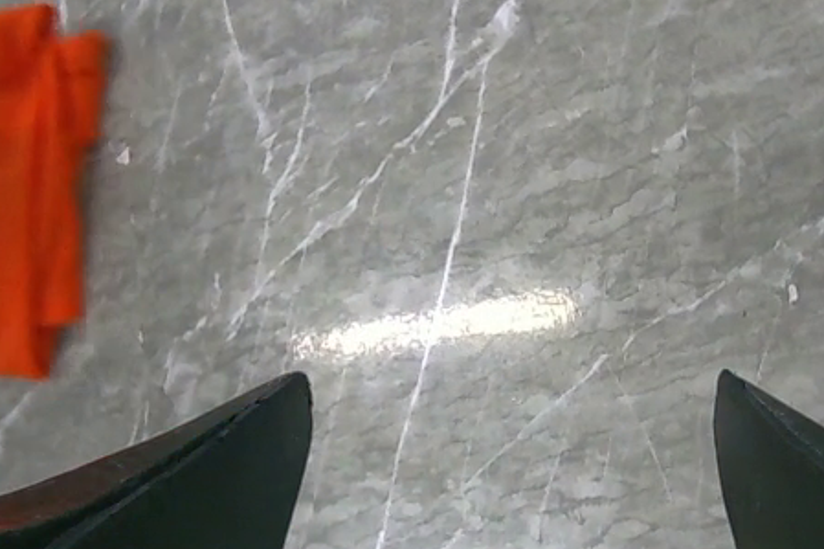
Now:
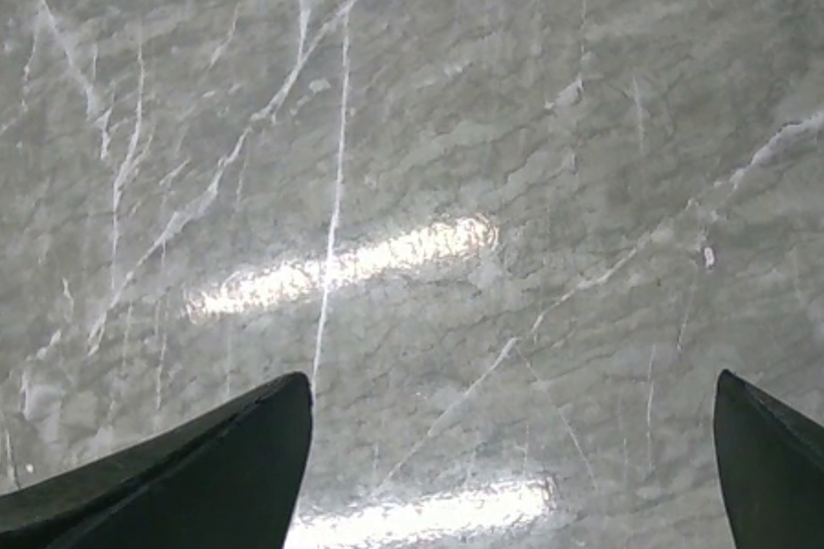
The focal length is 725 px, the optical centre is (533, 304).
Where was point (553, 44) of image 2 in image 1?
[663, 98]
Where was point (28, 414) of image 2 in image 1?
[167, 388]
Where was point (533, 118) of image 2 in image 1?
[640, 160]
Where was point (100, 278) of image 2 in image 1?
[246, 274]
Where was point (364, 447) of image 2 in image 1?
[458, 443]
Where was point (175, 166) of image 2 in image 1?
[323, 182]
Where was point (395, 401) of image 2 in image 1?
[491, 403]
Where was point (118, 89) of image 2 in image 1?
[285, 116]
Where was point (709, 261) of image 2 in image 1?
[792, 297]
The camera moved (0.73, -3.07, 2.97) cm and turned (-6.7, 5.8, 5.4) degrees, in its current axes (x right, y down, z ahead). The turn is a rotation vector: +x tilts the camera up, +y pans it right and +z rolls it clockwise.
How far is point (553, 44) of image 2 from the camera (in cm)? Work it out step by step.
Same point in image 1: (663, 98)
Lens distortion: small
With the camera's turn undone = (663, 98) rotated by (6.7, -5.8, -5.4) degrees = (568, -2)
Disparity in y = -2 - 44 = -46 px
Pixels from centre = -2 - 304 = -306 px
Depth = (focal length * move down - pixels from centre * move ahead) / disparity = (725 * (-3.07) - (-306) * 2.97) / (-46) = (-2225.75 - (-908.82)) / (-46) = -1316.93 / (-46) = 28.6 cm
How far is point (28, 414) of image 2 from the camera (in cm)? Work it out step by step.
Same point in image 1: (167, 388)
Lens distortion: small
With the camera's turn undone = (167, 388) rotated by (6.7, -5.8, -5.4) degrees = (80, 345)
Disparity in y = 345 - 414 = -69 px
Pixels from centre = 345 - 304 = 41 px
Depth = (focal length * move down - pixels from centre * move ahead) / disparity = (725 * (-3.07) - 41 * 2.97) / (-69) = (-2225.75 - 121.77) / (-69) = -2347.52 / (-69) = 34.0 cm
